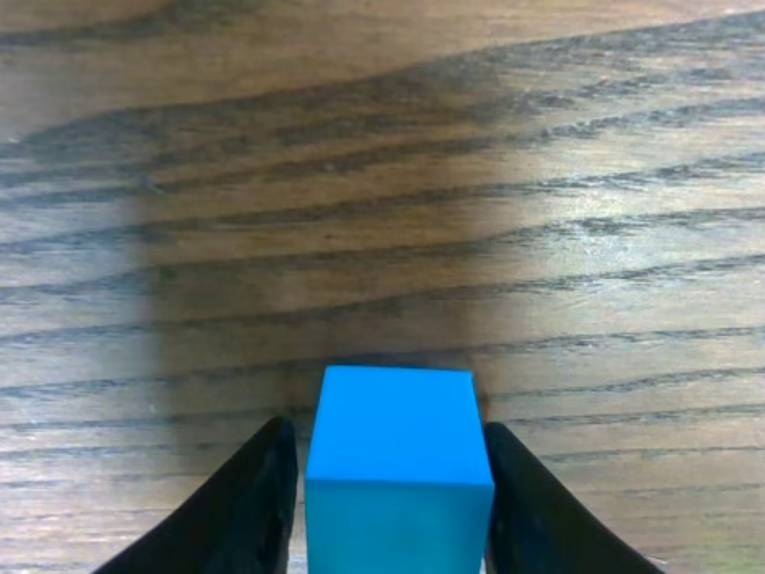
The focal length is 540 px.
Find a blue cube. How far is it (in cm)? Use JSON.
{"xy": [398, 473], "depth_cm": 7.3}
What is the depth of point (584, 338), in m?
0.091
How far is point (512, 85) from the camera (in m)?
0.074
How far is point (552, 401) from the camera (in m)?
0.097
